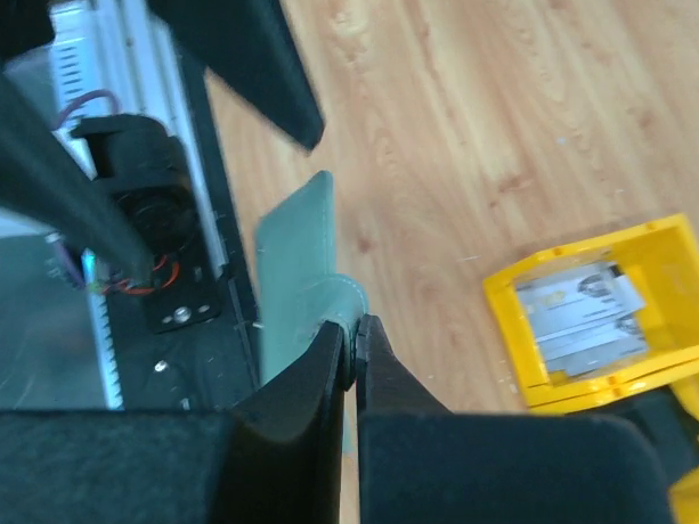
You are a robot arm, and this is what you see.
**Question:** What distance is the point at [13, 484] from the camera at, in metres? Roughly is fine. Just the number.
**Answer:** 0.03

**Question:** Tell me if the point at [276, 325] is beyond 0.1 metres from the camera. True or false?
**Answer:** True

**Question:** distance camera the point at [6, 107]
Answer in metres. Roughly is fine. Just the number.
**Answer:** 0.10

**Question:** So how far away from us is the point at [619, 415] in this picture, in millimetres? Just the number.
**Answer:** 424

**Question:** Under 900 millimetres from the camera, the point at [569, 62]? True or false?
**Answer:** True

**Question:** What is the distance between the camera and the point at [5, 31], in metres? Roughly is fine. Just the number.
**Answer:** 0.14

